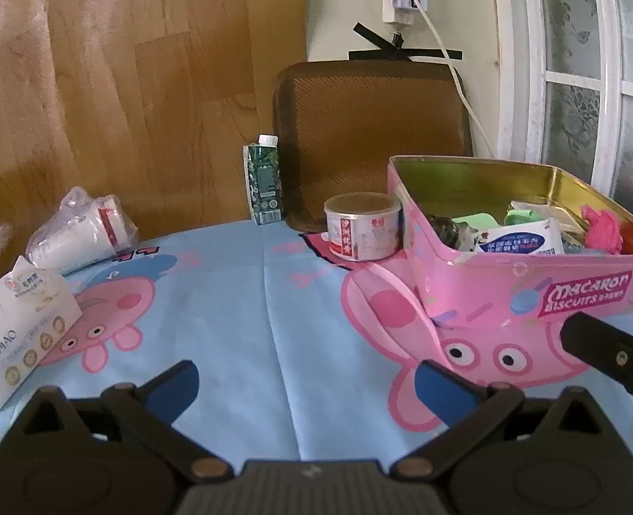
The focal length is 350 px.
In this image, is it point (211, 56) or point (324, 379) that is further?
point (211, 56)

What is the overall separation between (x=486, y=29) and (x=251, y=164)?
54.9cm

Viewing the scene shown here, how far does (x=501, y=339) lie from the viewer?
0.24 m

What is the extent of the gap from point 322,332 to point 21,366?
28.0cm

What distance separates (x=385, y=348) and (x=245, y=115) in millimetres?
427

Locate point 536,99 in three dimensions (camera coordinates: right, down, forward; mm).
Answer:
(440, -325, 541)

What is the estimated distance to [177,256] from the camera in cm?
42.3

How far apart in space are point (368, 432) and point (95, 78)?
1.919 feet

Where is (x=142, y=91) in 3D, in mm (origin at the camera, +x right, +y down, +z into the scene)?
(-265, -261, 443)

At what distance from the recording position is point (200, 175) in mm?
534

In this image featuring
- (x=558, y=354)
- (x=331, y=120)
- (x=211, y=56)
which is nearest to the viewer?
(x=558, y=354)

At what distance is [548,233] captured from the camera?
0.27 m

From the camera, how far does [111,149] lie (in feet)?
1.55

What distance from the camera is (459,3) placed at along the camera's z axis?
0.49 meters

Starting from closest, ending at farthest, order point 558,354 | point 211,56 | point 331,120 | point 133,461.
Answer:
1. point 133,461
2. point 558,354
3. point 211,56
4. point 331,120

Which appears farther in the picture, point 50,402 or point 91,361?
point 91,361

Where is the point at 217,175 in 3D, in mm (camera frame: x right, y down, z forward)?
(-161, -135, 541)

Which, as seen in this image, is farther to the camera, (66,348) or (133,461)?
(66,348)

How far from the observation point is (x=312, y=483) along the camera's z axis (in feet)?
0.17

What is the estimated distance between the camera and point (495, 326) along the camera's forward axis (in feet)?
0.85

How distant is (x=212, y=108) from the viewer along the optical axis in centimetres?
49.0

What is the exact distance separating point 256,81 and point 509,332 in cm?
48.1

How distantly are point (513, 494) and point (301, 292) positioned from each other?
284 mm
